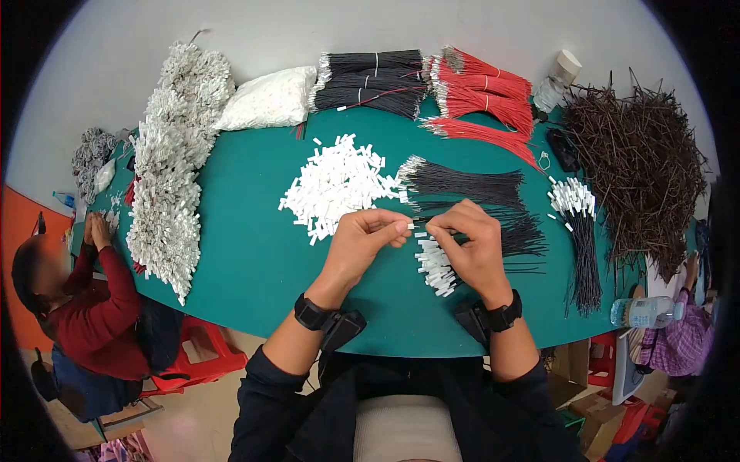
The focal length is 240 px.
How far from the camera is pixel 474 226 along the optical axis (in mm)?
244

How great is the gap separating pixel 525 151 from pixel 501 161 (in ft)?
0.26

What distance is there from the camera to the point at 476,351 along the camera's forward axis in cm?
32.3

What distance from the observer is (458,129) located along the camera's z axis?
0.40m

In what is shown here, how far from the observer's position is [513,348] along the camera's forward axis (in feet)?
0.83

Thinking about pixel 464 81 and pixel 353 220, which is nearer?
pixel 353 220

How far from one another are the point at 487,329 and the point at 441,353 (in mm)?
84

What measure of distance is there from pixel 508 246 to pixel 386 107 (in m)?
0.35

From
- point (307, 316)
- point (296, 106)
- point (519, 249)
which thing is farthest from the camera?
point (296, 106)

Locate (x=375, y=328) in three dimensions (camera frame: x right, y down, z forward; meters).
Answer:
(0.016, 0.141, 0.340)

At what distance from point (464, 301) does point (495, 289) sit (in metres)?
0.08

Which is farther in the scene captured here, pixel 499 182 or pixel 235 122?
pixel 235 122

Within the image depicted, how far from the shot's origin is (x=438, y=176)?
37.9 cm

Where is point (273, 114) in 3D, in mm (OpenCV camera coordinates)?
(-185, -247, 413)

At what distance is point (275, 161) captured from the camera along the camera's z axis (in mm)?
425

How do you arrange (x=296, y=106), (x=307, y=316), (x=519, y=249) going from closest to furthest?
(x=307, y=316) → (x=519, y=249) → (x=296, y=106)

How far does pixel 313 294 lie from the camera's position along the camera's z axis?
28.4cm

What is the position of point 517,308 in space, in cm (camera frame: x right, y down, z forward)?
(20.4, 9.8, 25.9)

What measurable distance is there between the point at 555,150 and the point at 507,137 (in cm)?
14.3

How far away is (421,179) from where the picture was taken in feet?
1.25

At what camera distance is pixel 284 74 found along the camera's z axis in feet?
1.38

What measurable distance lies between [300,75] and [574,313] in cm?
75.7

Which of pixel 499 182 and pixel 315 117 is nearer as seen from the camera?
pixel 499 182
